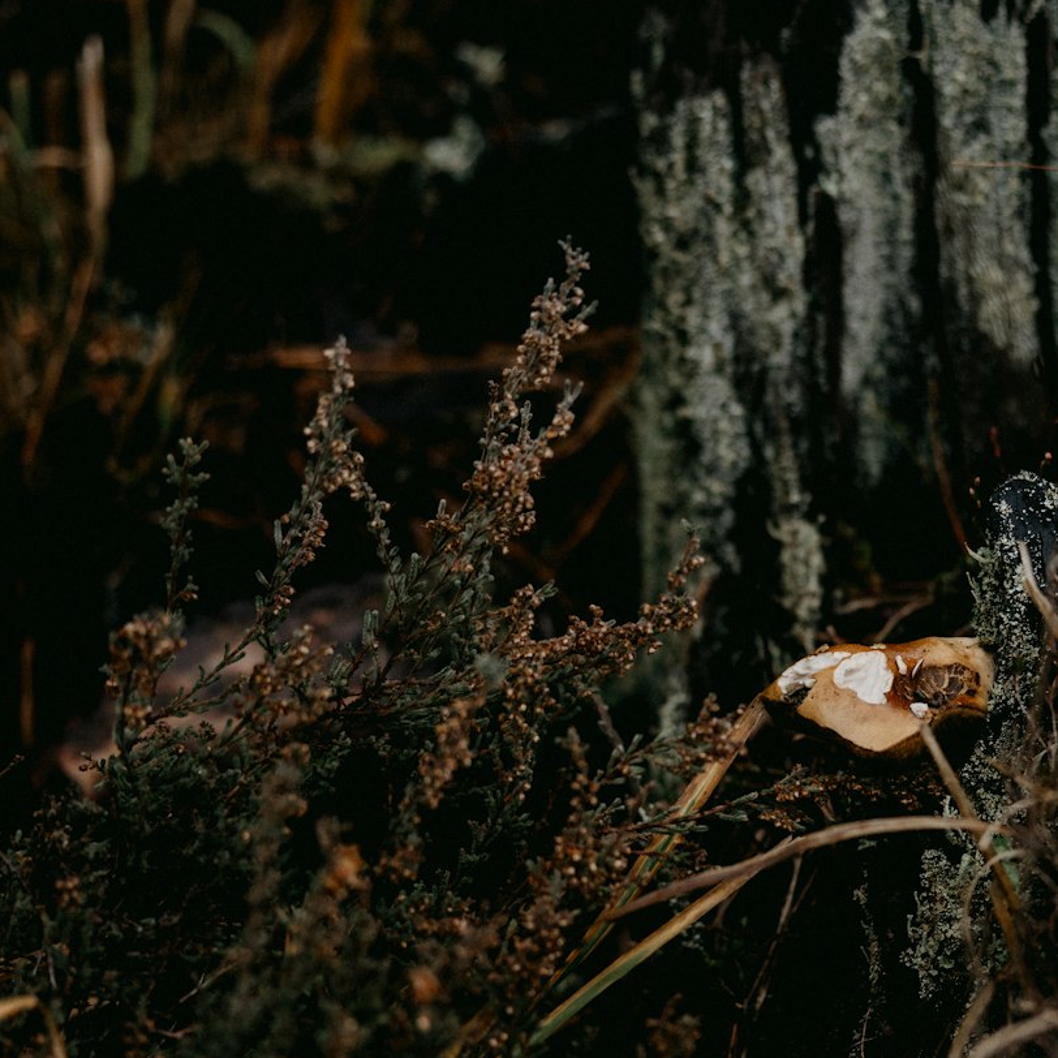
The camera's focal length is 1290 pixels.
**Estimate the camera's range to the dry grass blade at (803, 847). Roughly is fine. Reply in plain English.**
47 centimeters or so.

